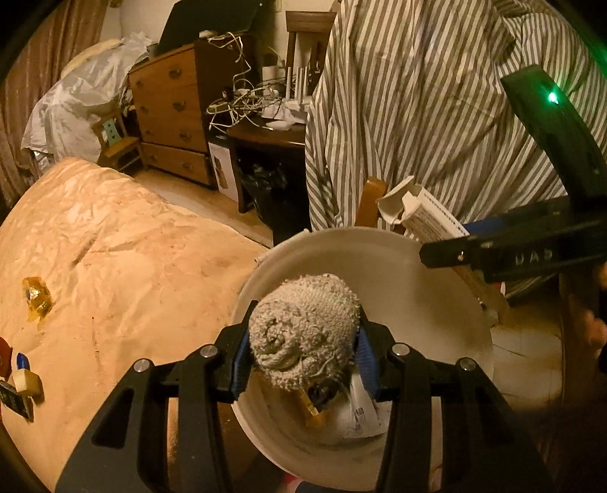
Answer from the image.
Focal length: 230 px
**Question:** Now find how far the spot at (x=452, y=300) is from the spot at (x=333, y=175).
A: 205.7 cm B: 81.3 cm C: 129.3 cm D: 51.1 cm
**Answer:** D

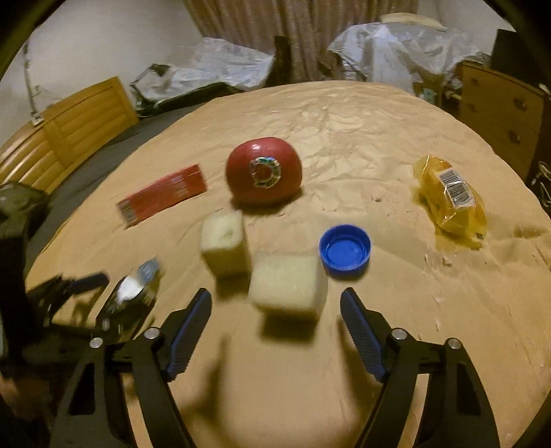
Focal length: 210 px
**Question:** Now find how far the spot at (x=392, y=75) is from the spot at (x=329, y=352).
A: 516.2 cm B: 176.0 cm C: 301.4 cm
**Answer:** B

